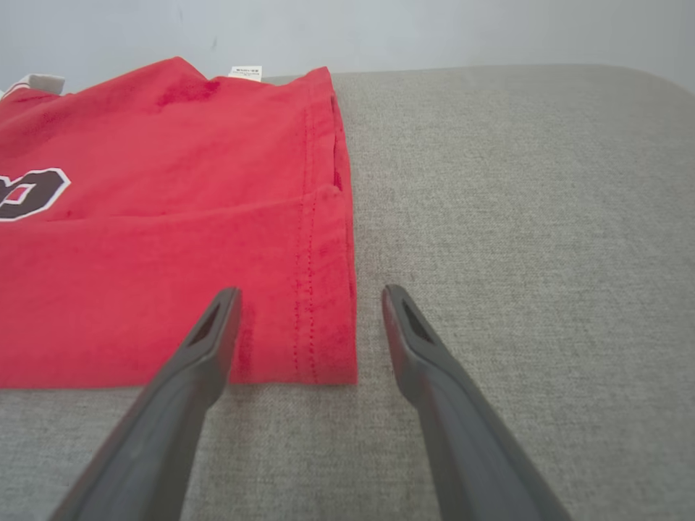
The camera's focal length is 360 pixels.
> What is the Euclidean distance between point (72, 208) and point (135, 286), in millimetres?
approx. 77 mm
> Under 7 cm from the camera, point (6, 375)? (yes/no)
no
